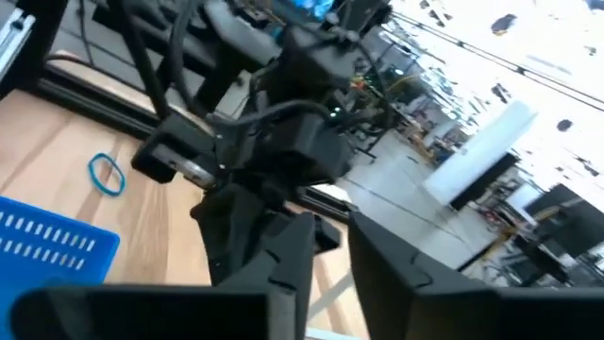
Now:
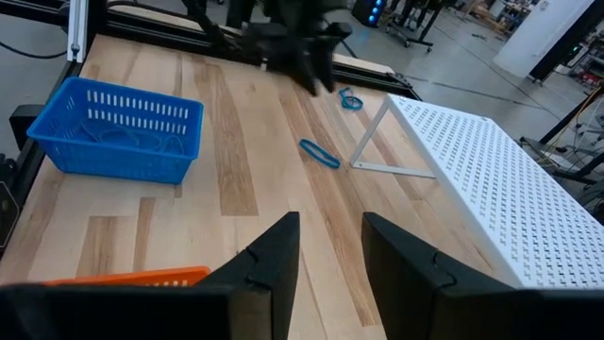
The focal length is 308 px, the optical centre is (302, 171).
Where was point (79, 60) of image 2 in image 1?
out of view
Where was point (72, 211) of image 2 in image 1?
out of view
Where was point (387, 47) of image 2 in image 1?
hidden
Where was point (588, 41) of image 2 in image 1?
[492, 187]
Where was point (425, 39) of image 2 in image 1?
[371, 151]
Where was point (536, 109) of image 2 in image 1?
[453, 236]
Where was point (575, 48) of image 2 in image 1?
[482, 191]
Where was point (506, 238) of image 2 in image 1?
out of view
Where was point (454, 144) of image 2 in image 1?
out of view
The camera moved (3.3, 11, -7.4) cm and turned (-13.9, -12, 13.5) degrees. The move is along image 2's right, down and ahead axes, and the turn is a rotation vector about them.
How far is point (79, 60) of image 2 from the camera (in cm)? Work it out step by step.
In image 1: out of view, so can't triangulate
Estimated depth ≈ 47.5 cm
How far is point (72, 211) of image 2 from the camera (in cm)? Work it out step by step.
In image 1: out of view, so can't triangulate
Estimated depth ≈ 30.5 cm
